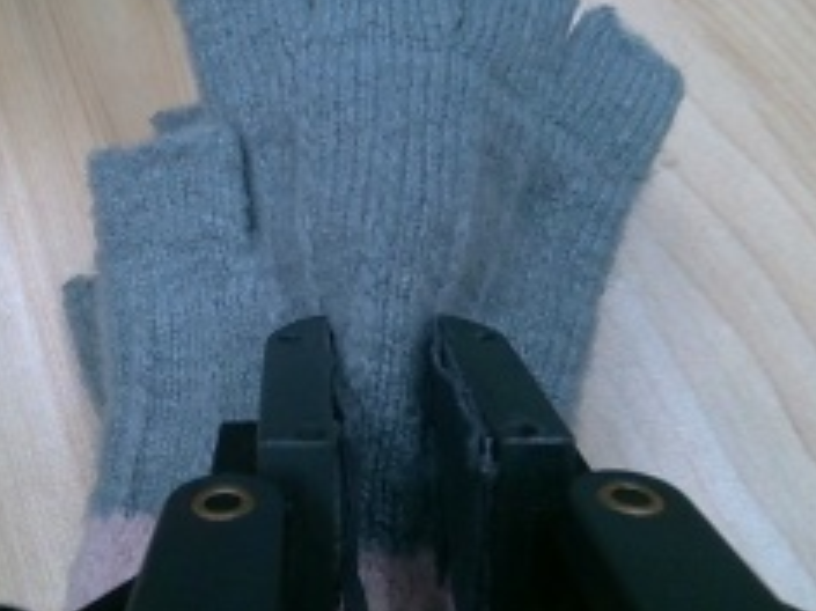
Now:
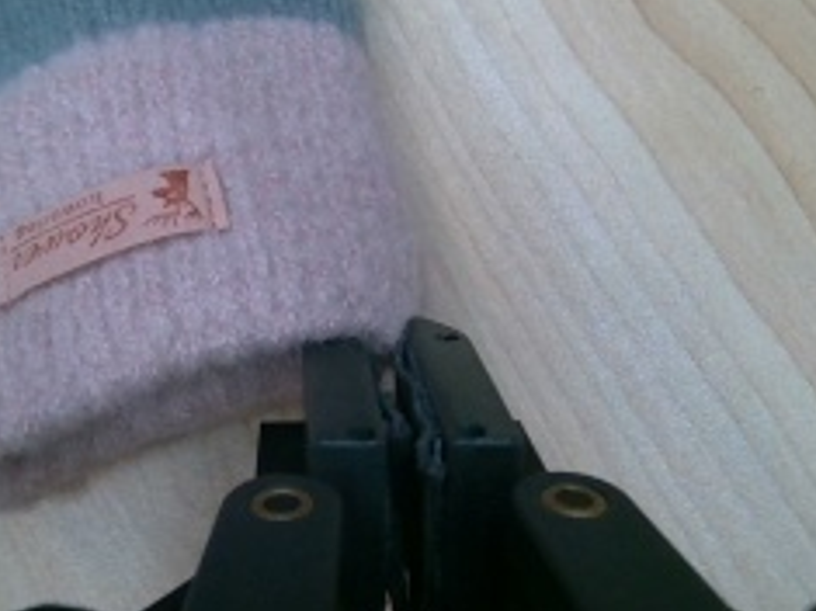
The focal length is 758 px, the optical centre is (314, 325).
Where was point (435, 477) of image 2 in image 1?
on the gripper
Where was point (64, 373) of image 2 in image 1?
out of view
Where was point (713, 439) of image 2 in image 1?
out of view
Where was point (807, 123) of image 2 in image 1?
out of view
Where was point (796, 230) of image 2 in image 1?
out of view
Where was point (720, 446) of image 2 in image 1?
out of view
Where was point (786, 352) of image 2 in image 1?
out of view
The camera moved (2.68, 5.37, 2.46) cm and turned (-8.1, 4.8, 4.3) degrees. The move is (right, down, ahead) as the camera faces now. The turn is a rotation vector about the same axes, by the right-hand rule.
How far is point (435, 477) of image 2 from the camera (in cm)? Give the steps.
Match in image 1: it moves with the camera, so can't triangulate
Depth by eye ≈ 7.2 cm
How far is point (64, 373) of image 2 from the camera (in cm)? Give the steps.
Match in image 1: out of view, so can't triangulate
Depth by eye ≈ 9.1 cm
